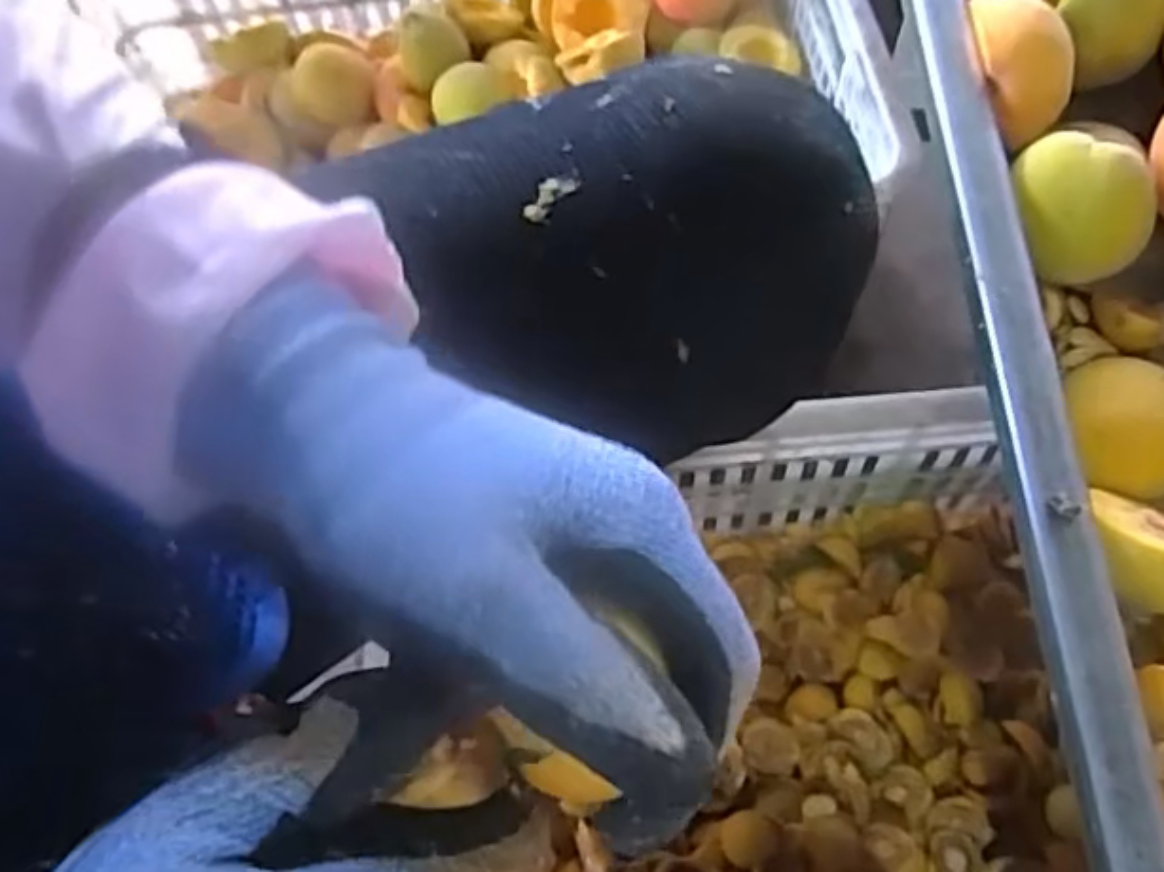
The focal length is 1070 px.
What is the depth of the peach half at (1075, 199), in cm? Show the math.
Opposite edges: (1080, 131), (1080, 287)
Actual size ~ 5.9 cm
Size in the image = 287 - 131 = 156 px
Distance from the camera = focal length * actual size / size in the image = 1070 * 5.9 / 156 = 40.5 cm
